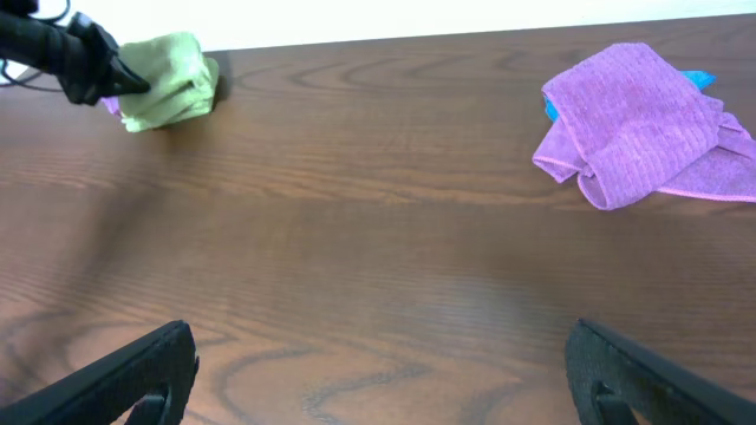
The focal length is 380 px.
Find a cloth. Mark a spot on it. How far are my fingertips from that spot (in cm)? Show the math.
Where the fingertips would meet: at (373, 351), depth ≈ 9.5 cm
Cloth: at (646, 137), depth ≈ 38.3 cm
Ahead = object depth − fingertip depth = 38.3 − 9.5 = 28.8 cm
Right of the fingertips ≈ 27.5 cm
Down from the fingertips ≈ -10.9 cm
Straight-line distance = √(ahead² + right² + down²) = √(28.8² + 27.5² + (-10.9)²) = 41.3 cm
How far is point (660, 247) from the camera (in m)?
0.356
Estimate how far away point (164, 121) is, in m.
0.617
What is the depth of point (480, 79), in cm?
54.5
